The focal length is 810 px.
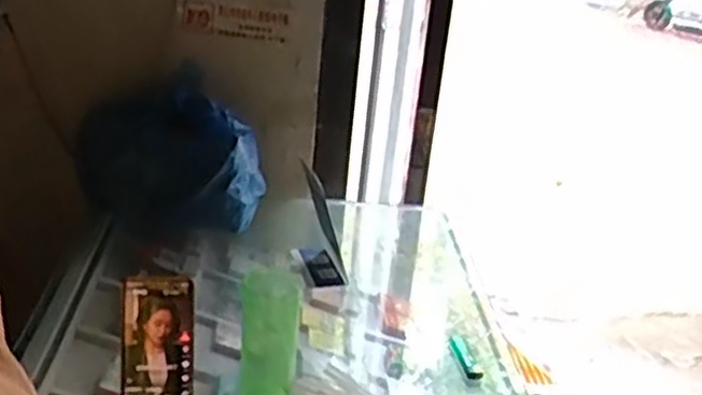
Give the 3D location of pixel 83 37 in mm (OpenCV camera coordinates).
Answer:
(-395, -237, 1197)

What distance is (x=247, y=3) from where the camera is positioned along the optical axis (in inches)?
49.13

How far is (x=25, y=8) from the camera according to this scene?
3.763 ft

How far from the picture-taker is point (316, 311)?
1.309m

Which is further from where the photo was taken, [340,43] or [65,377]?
[340,43]

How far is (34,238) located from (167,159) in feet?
0.798

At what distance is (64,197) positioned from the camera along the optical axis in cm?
123.7

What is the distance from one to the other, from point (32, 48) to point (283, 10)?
37.4cm

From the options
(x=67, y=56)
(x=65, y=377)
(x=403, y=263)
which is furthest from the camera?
(x=403, y=263)

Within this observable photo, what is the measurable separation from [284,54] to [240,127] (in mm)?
155

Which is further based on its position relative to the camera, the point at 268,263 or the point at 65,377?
the point at 268,263

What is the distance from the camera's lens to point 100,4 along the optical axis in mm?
1191

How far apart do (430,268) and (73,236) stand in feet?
2.126

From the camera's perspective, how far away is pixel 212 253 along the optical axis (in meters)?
1.329

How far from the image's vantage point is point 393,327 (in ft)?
4.739

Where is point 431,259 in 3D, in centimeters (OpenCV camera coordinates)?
(15.2, 11.8, 153.4)

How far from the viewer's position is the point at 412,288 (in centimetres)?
155.1

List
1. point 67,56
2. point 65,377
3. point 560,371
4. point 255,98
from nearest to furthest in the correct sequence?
point 65,377 → point 67,56 → point 255,98 → point 560,371

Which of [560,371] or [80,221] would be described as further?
[560,371]

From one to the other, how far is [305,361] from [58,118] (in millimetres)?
518

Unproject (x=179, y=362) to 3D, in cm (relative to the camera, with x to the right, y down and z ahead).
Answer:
(-18.1, 17.3, 84.7)

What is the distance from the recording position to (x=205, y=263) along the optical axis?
1.281 metres

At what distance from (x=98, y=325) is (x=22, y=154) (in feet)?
1.112
